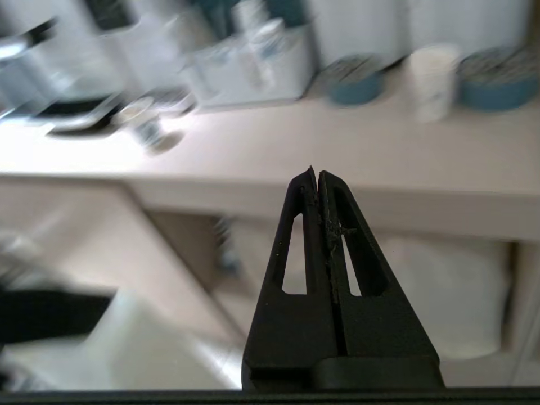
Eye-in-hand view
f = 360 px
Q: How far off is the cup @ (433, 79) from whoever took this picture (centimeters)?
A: 55.1 cm
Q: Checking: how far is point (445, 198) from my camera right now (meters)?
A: 0.499 m
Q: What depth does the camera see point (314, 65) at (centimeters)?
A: 84.8 cm
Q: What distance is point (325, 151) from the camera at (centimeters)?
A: 63.8 cm
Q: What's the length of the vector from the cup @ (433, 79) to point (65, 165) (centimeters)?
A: 87.0 cm
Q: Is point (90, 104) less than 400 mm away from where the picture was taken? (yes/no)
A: no
